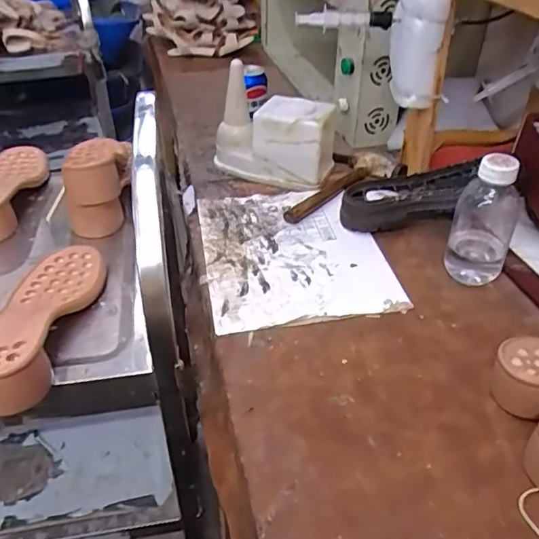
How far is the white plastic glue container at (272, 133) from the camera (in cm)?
86.3
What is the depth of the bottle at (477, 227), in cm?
63.1
